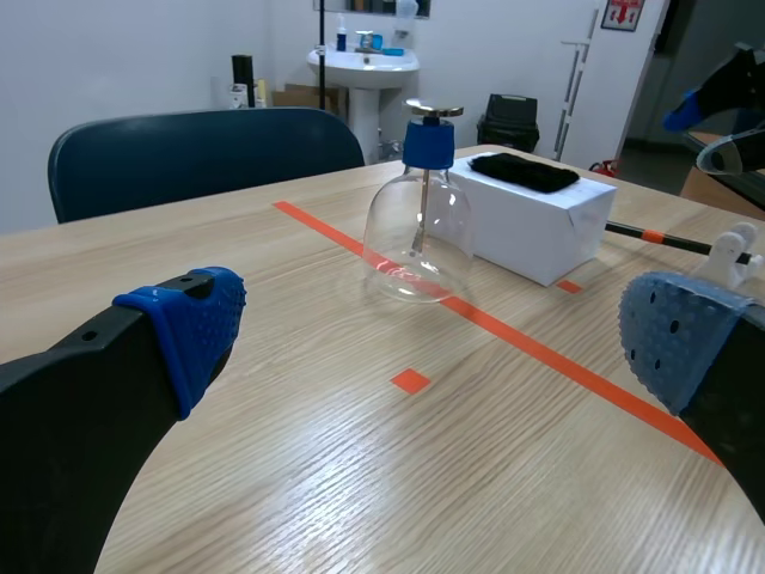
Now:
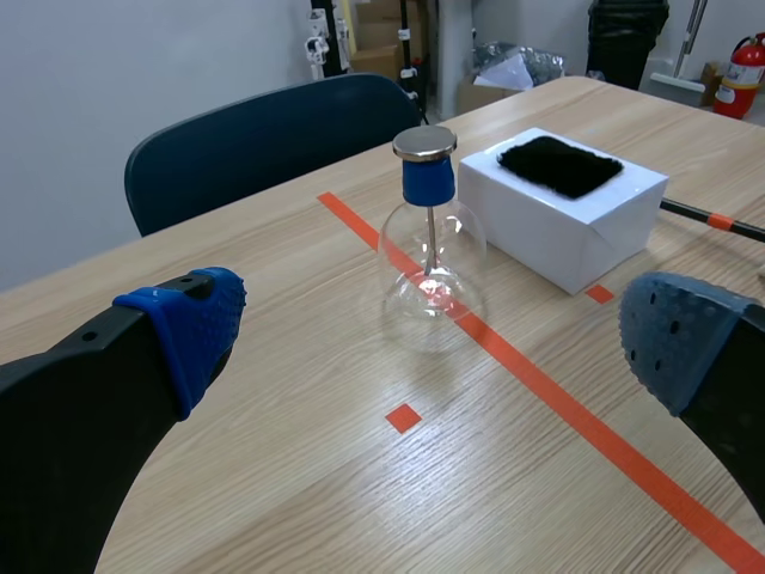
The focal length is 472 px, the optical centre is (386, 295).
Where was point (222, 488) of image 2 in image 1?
[203, 454]
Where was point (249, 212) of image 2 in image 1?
[197, 210]
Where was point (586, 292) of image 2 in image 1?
[557, 285]
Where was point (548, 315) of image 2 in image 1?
[528, 300]
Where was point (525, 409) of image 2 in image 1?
[533, 372]
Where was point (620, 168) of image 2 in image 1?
[577, 177]
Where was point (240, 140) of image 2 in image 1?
[187, 145]
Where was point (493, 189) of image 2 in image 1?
[469, 186]
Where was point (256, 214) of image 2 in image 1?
[206, 212]
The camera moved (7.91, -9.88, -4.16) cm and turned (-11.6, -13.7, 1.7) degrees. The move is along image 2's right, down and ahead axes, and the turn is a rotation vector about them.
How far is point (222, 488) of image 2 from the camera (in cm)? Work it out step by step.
In image 1: (203, 454)
Lens distortion: small
With the camera's turn undone = (203, 454) rotated by (11.6, 13.7, -1.7) degrees = (332, 350)
Parallax in y = 350 - 488 = -138 px
Pixels from centre = 350 - 295 = 55 px
Depth = (focal length * move down - pixels from centre * move ahead) / parallax = (472 * (-9.88) - 55 * (-4.16)) / (-138) = (-4663.36 - (-228.8)) / (-138) = -4434.56 / (-138) = 32.1 cm
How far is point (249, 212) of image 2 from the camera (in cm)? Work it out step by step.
In image 1: (197, 210)
Lens distortion: small
With the camera's turn undone = (197, 210) rotated by (11.6, 13.7, -1.7) degrees = (308, 119)
Parallax in y = 119 - 212 = -93 px
Pixels from centre = 119 - 295 = -176 px
Depth = (focal length * move down - pixels from centre * move ahead) / parallax = (472 * (-9.88) - (-176) * (-4.16)) / (-93) = (-4663.36 - 732.16) / (-93) = -5395.52 / (-93) = 58.0 cm
